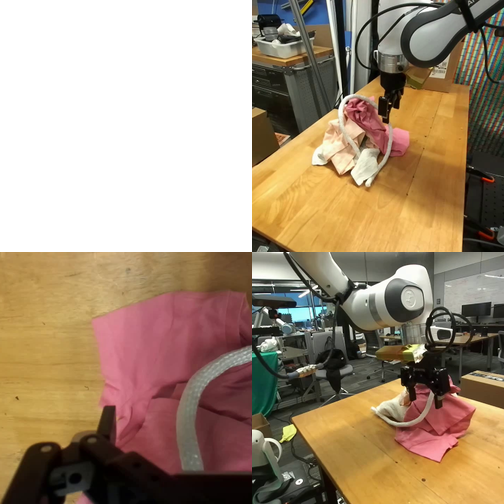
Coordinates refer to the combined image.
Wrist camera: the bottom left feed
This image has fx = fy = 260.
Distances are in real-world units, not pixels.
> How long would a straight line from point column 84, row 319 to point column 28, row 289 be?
2.4 in
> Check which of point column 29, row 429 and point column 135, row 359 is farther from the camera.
point column 29, row 429
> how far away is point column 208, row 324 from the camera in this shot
9.2 in
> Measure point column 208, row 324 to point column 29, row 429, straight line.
9.3 in
